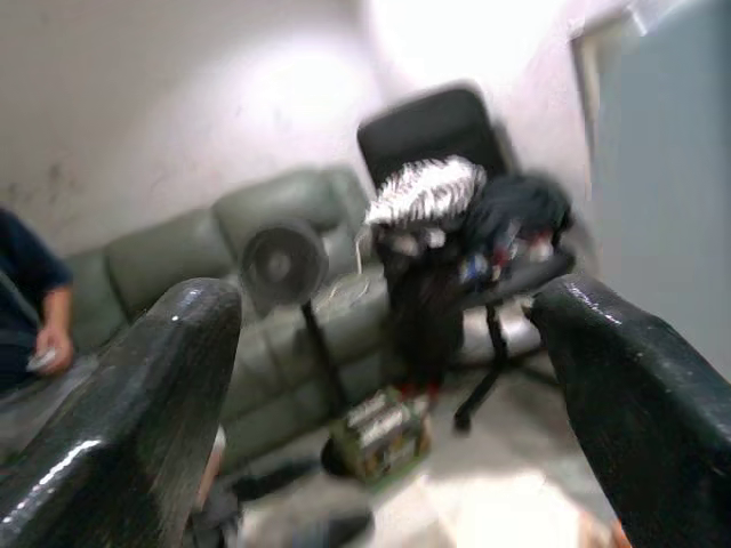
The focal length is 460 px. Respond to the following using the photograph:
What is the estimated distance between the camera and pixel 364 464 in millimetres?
1106

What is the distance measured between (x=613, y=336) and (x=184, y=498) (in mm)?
74

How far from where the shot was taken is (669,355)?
66mm

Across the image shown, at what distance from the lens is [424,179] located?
1.219m

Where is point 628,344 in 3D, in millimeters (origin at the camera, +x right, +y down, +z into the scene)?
(41, 12, 71)

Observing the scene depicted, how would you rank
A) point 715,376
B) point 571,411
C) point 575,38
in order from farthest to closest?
1. point 575,38
2. point 571,411
3. point 715,376

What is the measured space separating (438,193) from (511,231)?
0.689 ft

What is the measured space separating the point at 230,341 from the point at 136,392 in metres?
0.030

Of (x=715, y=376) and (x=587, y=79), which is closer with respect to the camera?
(x=715, y=376)

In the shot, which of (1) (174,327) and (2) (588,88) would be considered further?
(2) (588,88)

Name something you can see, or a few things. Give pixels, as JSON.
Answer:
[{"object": "person", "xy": [24, 297]}]

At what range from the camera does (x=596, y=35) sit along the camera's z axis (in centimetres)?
87.0

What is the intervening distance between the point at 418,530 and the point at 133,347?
43.21 inches

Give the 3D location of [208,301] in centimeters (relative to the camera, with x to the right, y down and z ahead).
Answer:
(-2.9, 0.6, 8.3)

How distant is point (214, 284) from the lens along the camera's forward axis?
0.091m

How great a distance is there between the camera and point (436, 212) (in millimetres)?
1156

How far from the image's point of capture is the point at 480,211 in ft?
3.752

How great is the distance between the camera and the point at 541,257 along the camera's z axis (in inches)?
43.57
